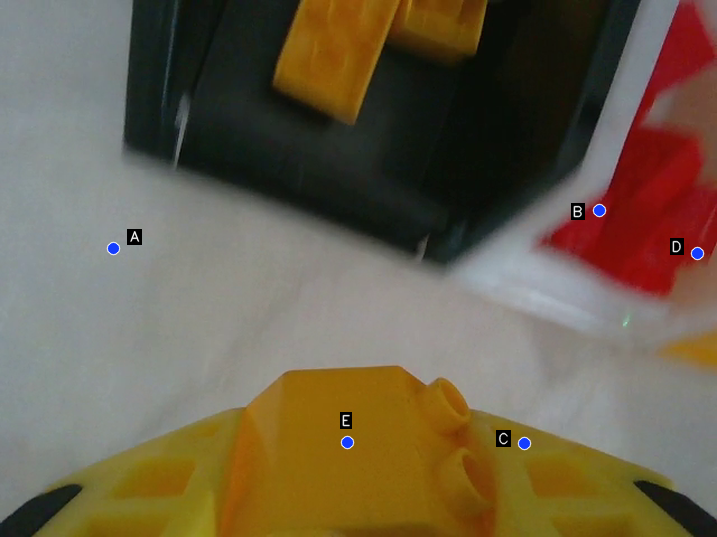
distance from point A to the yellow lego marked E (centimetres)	13.1
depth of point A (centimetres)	16.2
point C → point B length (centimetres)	13.3
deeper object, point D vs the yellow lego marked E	point D
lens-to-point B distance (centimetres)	17.4
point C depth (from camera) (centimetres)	7.4
